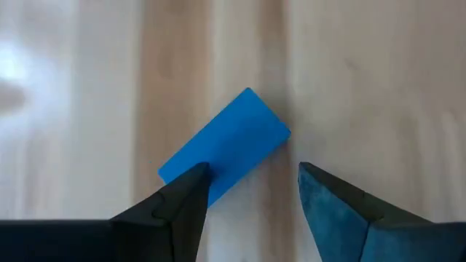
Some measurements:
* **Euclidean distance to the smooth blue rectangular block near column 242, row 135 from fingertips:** 2 cm
